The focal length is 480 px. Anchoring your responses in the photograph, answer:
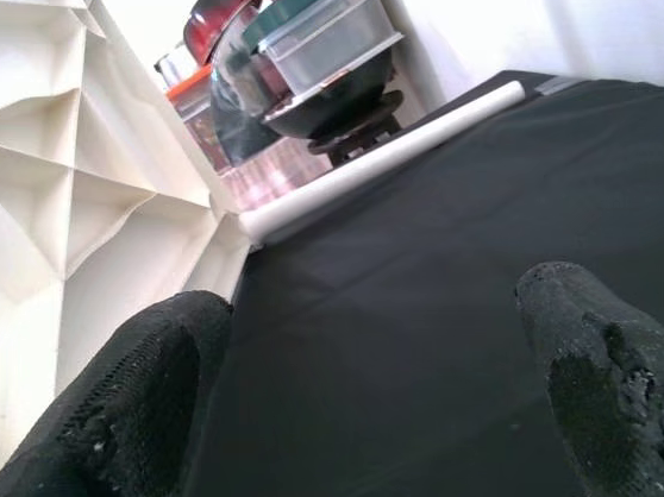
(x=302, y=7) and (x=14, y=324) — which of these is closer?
(x=14, y=324)

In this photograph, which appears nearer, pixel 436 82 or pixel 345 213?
pixel 345 213

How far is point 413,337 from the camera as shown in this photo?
335mm

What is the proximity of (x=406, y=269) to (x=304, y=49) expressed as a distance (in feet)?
2.785

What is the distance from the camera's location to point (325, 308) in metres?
0.440

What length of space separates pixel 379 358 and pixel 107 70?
44.0 cm

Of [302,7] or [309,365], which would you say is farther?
[302,7]

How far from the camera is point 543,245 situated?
0.348 metres

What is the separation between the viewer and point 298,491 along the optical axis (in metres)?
0.268

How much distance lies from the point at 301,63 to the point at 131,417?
115.6 centimetres

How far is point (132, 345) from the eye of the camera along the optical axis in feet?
0.233

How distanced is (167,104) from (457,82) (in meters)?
0.649

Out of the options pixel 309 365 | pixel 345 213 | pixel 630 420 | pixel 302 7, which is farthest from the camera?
pixel 302 7

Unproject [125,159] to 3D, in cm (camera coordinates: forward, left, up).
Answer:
(42.8, 18.3, 7.9)

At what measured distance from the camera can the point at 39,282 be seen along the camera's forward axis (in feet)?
0.895

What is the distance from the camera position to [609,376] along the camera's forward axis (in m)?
0.068

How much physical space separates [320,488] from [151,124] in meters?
0.439

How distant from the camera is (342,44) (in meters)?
1.112

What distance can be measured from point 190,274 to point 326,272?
136mm

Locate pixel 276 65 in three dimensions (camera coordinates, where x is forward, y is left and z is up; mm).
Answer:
(1129, 129, 427)

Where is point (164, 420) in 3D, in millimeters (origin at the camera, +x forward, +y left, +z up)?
(71, 25, -25)

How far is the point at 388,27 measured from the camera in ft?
3.626

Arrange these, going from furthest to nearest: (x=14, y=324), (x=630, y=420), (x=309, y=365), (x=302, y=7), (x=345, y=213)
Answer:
(x=302, y=7), (x=345, y=213), (x=309, y=365), (x=14, y=324), (x=630, y=420)
